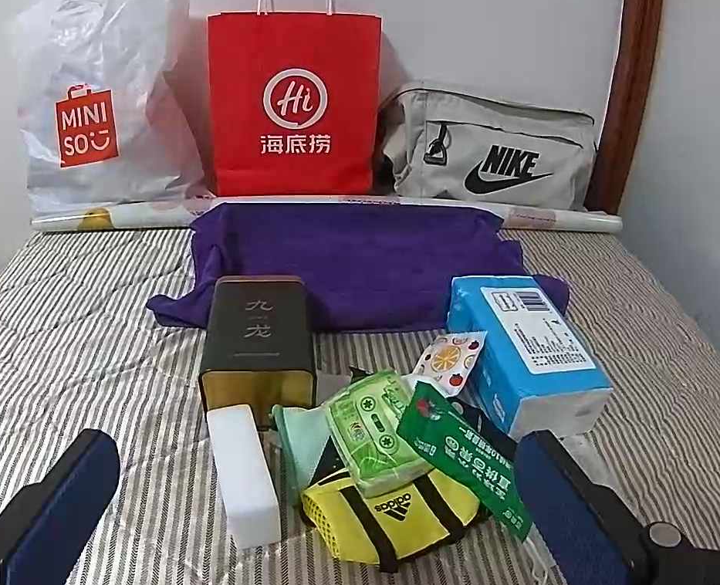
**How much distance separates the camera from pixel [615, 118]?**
That's 77.4 centimeters.

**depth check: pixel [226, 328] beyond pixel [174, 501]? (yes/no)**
Yes.

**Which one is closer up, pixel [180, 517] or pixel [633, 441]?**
The closer one is pixel [180, 517].

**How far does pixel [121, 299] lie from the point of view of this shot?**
45.8 centimeters or so.

